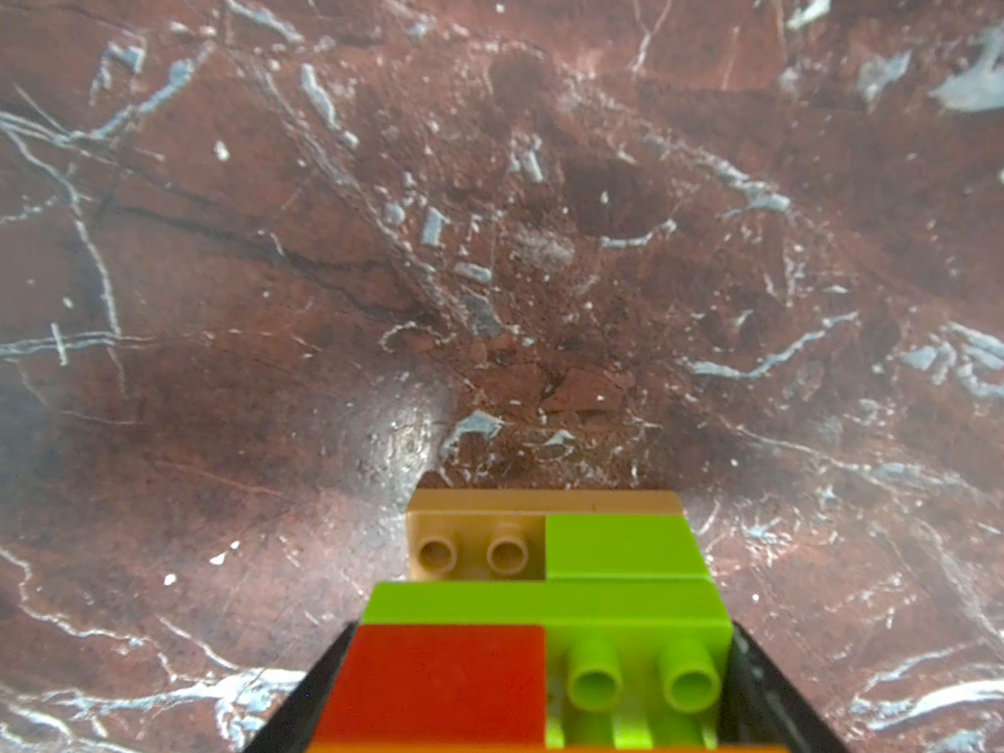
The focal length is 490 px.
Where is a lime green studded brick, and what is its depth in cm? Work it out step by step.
Position in the image: (598, 547)
Endpoints: (546, 547), (697, 546)
Apparent size = sqrt((697 - 546)**2 + (547 - 546)**2) = 151 px
Actual size ~ 3.2 cm
Distance = focal length * actual size / apparent size = 490 * 3.2 / 151 = 10.4 cm
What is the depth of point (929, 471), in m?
0.119
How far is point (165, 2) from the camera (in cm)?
9.3
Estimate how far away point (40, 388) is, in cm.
11.5
